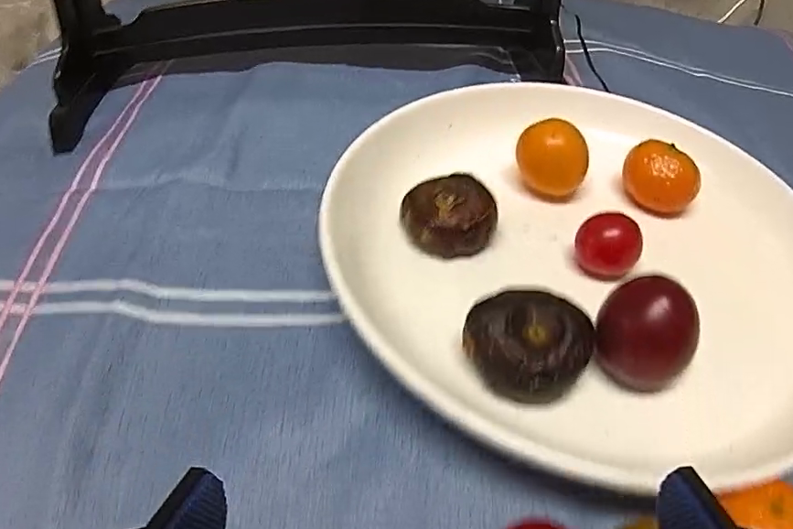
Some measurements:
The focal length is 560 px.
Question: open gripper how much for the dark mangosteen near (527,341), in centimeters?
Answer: 4.6 centimeters

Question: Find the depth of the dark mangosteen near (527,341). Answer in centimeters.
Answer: 19.1 centimeters

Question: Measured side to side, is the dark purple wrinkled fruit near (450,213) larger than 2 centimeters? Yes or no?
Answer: yes

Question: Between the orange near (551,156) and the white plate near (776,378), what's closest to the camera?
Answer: the white plate

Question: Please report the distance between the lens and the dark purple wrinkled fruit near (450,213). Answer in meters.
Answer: 0.239 meters

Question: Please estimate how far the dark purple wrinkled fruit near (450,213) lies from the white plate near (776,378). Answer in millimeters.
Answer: 162 millimeters

